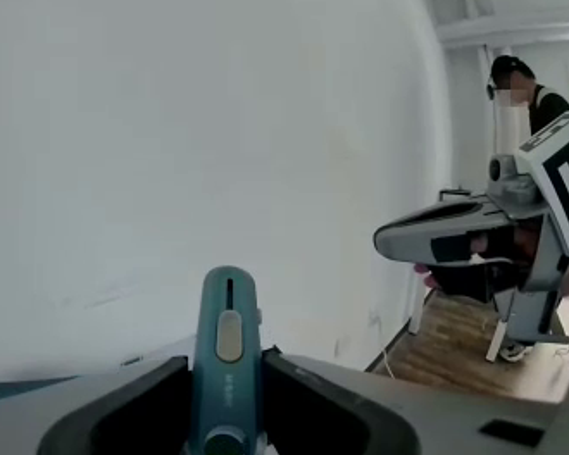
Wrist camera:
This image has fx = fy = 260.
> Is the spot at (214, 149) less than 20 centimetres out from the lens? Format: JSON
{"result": false}
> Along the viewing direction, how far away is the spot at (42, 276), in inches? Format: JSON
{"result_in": 10.3}
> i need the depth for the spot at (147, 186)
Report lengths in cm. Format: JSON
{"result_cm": 37.1}
